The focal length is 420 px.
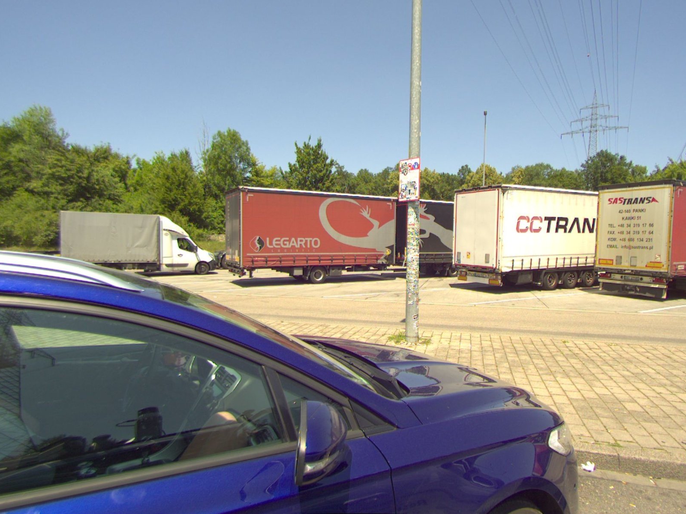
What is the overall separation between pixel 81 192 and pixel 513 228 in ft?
120

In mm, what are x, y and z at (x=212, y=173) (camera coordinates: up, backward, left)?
(7789, -41316, 12636)

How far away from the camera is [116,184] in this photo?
41979mm

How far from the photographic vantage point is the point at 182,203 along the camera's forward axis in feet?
122

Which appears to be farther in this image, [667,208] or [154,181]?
[154,181]

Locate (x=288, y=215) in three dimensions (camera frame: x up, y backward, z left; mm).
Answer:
(1740, -18430, 2358)

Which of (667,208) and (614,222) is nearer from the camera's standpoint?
(667,208)

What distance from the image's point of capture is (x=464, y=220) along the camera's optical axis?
17.1 meters

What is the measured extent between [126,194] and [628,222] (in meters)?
40.7

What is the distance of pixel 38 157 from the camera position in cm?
4367

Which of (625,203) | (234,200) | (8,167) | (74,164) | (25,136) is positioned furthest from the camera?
(8,167)

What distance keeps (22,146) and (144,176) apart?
11.1 metres

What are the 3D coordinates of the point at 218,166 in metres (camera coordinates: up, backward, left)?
(8.26, -40.68, 11.83)

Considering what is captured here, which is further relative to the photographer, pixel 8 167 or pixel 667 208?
pixel 8 167

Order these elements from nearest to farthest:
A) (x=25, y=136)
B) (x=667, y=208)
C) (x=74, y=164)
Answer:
1. (x=667, y=208)
2. (x=74, y=164)
3. (x=25, y=136)

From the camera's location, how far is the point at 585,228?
59.6 feet

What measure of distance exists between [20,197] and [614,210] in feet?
140

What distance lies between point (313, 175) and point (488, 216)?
31.3 meters

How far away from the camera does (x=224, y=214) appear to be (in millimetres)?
19432

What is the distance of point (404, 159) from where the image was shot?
6.50 m

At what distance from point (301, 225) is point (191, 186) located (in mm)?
22657

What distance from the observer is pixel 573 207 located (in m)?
17.7

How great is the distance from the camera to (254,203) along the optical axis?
1767cm
